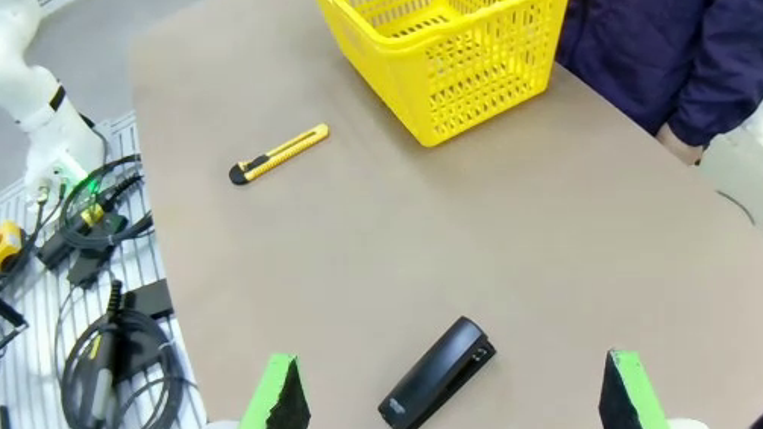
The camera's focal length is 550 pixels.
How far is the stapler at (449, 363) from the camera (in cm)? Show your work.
Physical size: about 11.5 cm
Endpoints: (388, 424), (483, 330)
Size in pixels = sqrt((483 - 388)^2 + (424 - 330)^2) = 134 px
Distance = focal length * physical size / size in pixels = 550 * 11.5 / 134 = 47.2 cm
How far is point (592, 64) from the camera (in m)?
0.805
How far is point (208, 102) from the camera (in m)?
0.807
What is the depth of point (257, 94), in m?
0.801
